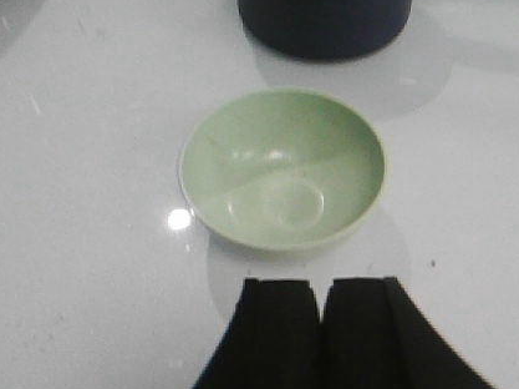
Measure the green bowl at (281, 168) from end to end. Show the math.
Real size ~ 13.5 cm
Endpoints: (179, 169), (383, 169)
Apparent size = 383 - 179 = 204 px
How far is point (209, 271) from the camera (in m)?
0.41
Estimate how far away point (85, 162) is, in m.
0.46
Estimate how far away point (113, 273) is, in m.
0.41
